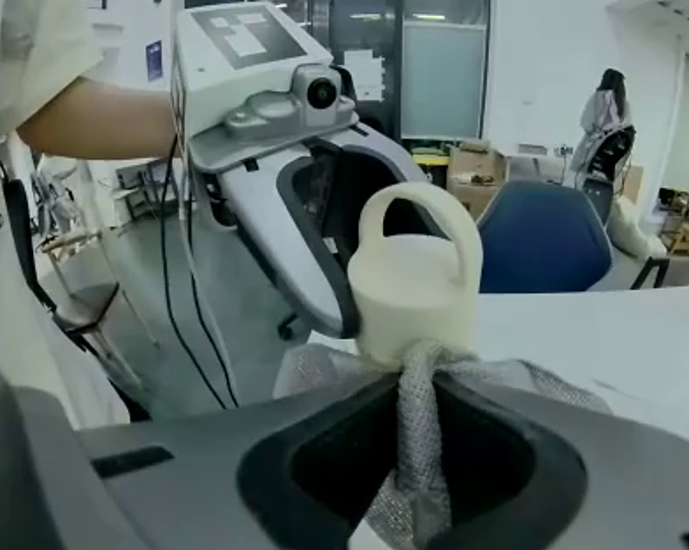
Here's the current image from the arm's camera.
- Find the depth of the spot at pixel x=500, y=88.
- Around 178.1cm
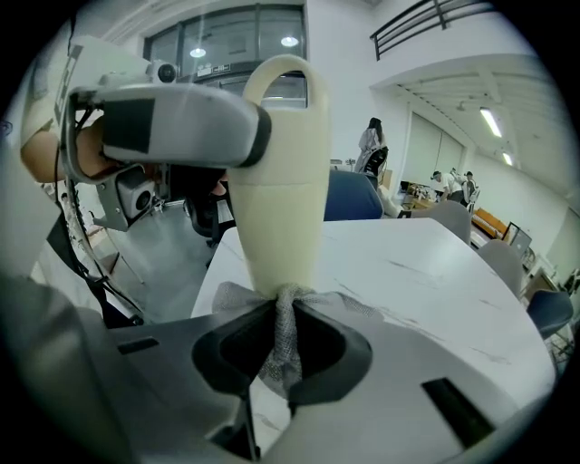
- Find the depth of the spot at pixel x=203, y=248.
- Around 142.0cm
